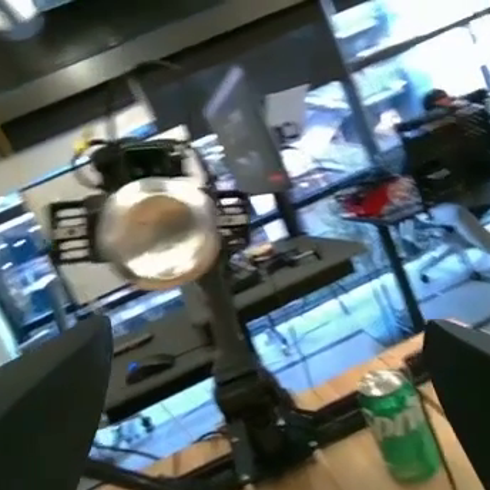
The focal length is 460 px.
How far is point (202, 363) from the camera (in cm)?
103.8
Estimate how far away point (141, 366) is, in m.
1.090
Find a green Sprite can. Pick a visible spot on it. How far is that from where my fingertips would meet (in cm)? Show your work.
Where the fingertips would meet: pixel (281, 335), depth ≈ 10.9 cm
Green Sprite can: pixel (388, 396), depth ≈ 50.7 cm
Forward = object depth − fingertip depth = 50.7 − 10.9 = 39.8 cm
Right of the fingertips ≈ 15.6 cm
Down from the fingertips ≈ 13.6 cm
Straight-line distance = √(forward² + right² + down²) = √(39.8² + 15.6² + 13.6²) = 44.9 cm
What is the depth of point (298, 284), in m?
1.082
